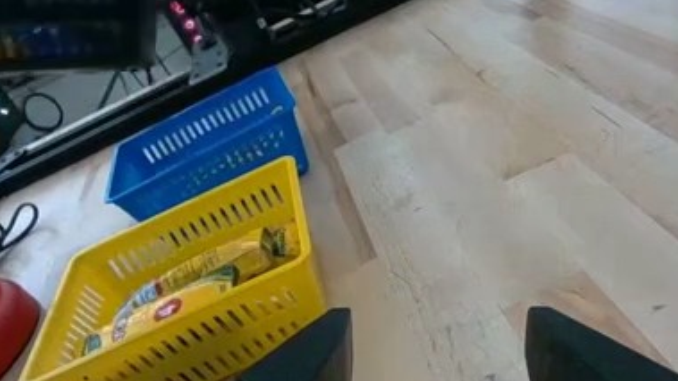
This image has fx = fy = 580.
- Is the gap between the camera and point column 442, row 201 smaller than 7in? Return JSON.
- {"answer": false}
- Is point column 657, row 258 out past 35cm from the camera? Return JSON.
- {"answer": false}
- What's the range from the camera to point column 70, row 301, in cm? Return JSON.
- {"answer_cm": 34.0}
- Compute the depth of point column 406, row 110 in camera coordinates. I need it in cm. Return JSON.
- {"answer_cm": 47.6}
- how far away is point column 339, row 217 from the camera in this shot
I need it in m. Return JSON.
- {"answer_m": 0.389}
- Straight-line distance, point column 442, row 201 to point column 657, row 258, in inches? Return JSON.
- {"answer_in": 5.3}
